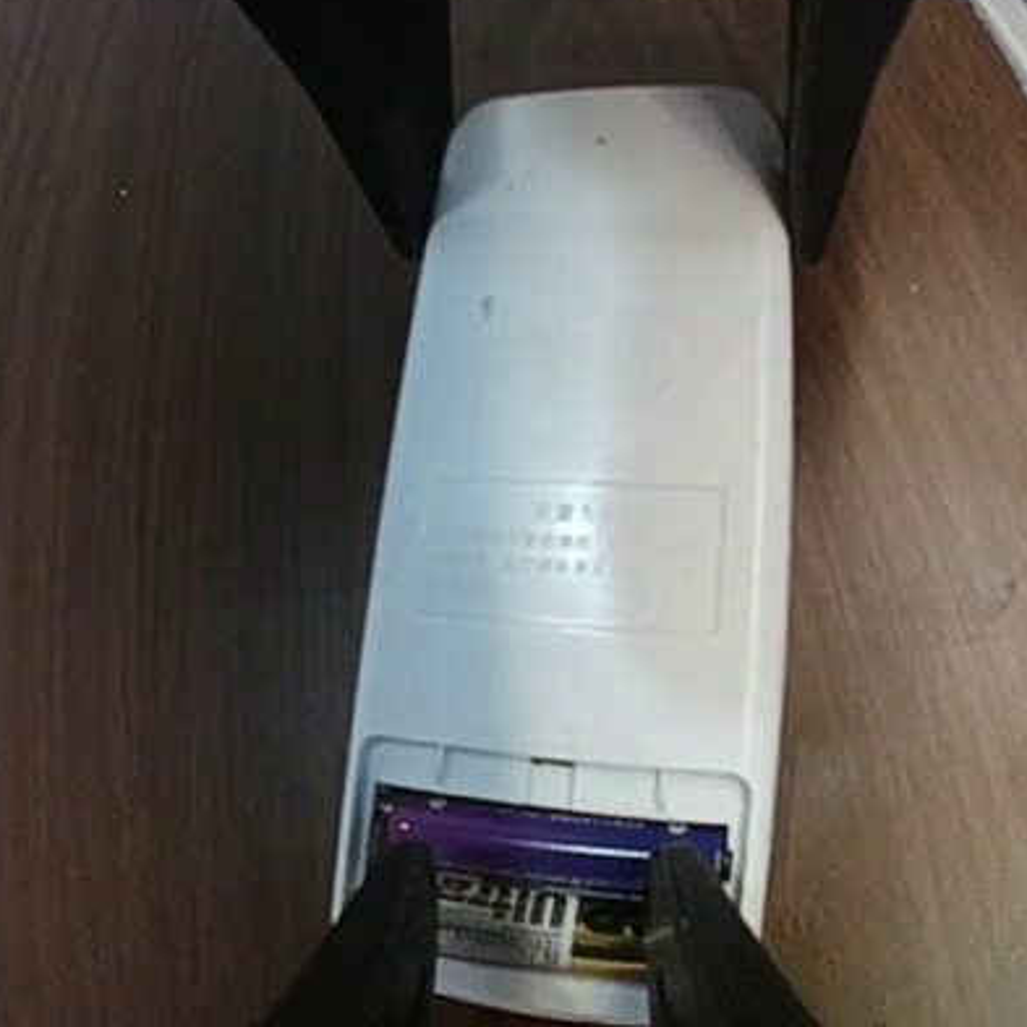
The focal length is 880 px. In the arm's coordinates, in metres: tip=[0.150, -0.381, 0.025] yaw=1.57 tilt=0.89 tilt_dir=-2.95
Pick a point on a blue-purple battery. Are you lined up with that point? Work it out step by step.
Blue-purple battery: at (594, 855)
Going straight down, the gripper lands at: (543, 881)
Offset right in the image ≈ 0.005 m
Offset up in the image ≈ 0.003 m
Image right, in the arm's axes = (cos(yaw), sin(yaw)) = (cos(1.57), sin(1.57)) = (0.001, 1.000)
Image up, in the arm's axes = (-sin(yaw), cos(yaw)) = (-1.000, 0.001)
Move = offset right × image right + offset up × image up = 0.005 × (0.001, 1.000) + 0.003 × (-1.000, 0.001) = (-0.003, 0.005) m
Goal = tip + move = (0.150, -0.381) + (-0.003, 0.005) = (0.147, -0.376) m
Distance to move = √((-0.003)² + 0.005²) = 0.006 m
Lined up (within 0.02 m)? 0.006 < 0.02, so yes
